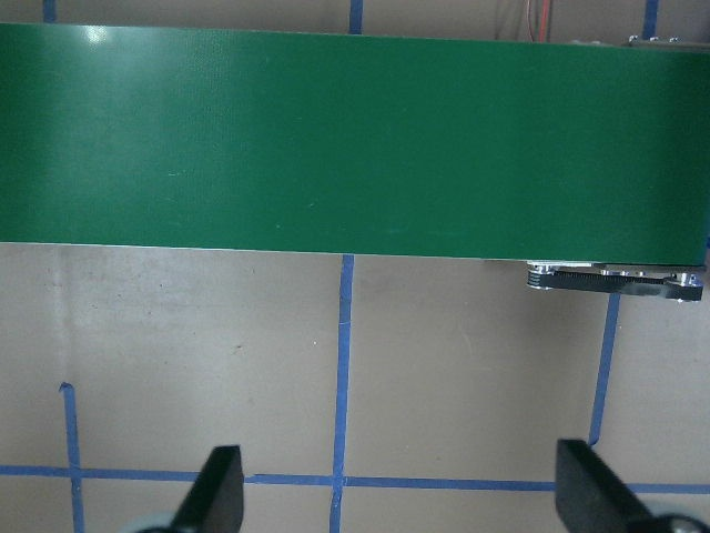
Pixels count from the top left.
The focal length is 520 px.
Please tell me whether point <586, 214> or point <537, 425> is farther from the camera. -> point <537, 425>
Tell me the depth offset from point <367, 50> to point <346, 368>. Give it in centimeters. -> 12.0 cm
Please tell me the depth of point <313, 413> as seen from the camera. Give it in centimeters. -> 47.3 cm
